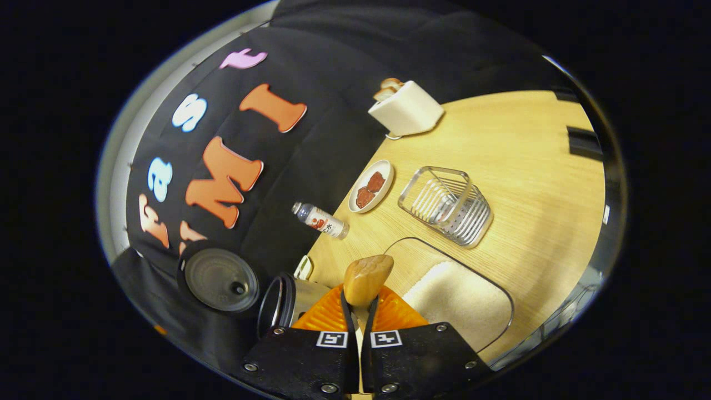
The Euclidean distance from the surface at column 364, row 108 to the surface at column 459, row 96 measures 46.6cm.
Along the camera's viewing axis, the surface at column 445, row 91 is 58.9cm out.
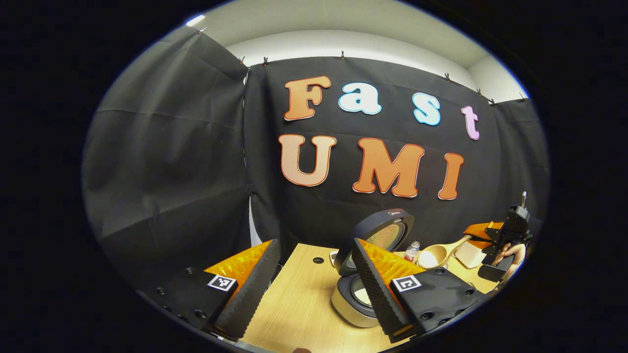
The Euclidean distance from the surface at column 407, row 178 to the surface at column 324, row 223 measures 54.9cm.
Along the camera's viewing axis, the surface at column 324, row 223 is 88.5cm out.
